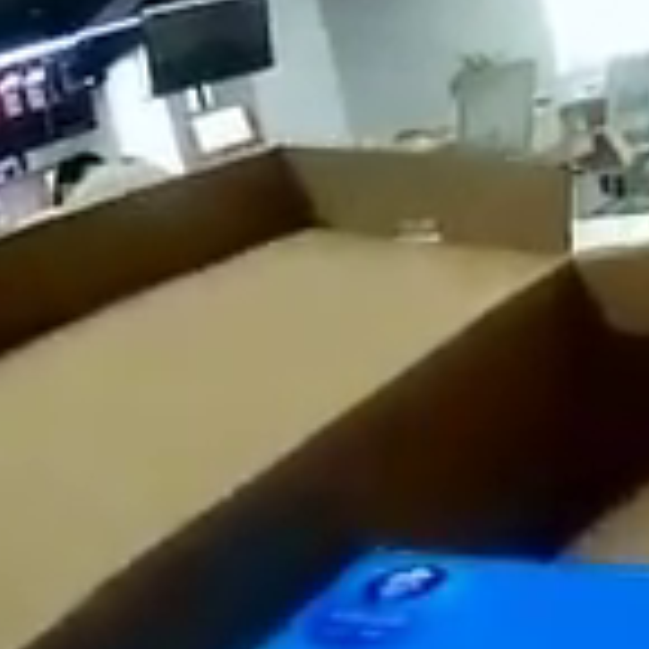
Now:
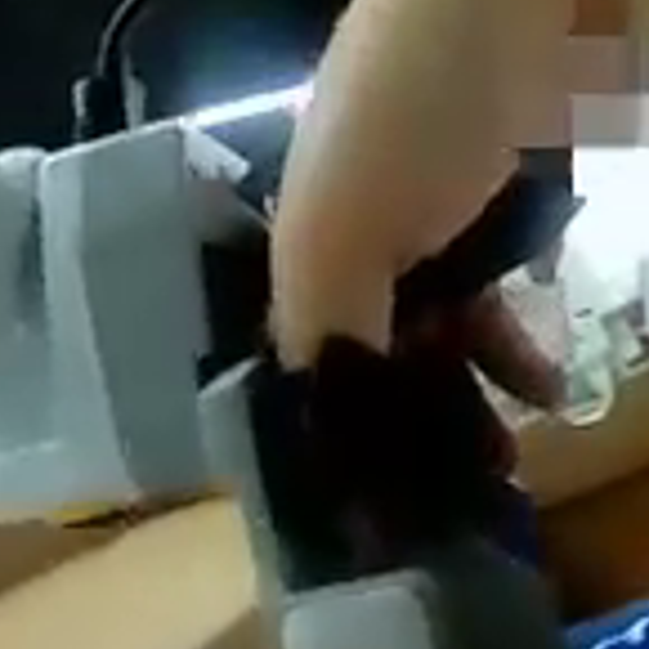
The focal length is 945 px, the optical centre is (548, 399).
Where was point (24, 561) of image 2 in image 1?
[28, 322]
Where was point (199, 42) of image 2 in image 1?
out of view
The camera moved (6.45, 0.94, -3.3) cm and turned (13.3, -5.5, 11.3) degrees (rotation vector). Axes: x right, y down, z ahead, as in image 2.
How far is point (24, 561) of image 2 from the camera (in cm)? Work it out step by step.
In image 1: (28, 322)
Lens distortion: too large to triangulate
Estimated depth: about 32.9 cm
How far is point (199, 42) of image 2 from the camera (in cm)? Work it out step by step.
In image 1: out of view, so can't triangulate
Estimated depth: about 373.7 cm
